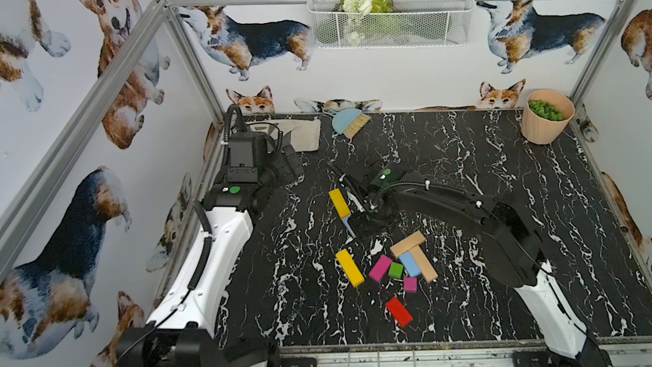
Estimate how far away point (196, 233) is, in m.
0.99
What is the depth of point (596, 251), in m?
0.93
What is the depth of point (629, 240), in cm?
100.1
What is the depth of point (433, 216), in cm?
62.8
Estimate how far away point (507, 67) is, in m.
1.16
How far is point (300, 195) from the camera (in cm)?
104.3
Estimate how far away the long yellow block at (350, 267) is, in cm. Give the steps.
Edges: (342, 250), (359, 284)
Actual span ≈ 9.1 cm
Span in the image = √((359 − 342)² + (284 − 250)²) = 38 px
Focal length ≈ 370 px
Distance = focal length × actual span / span in the image = 370 × 9.1 / 38 = 88.6 cm
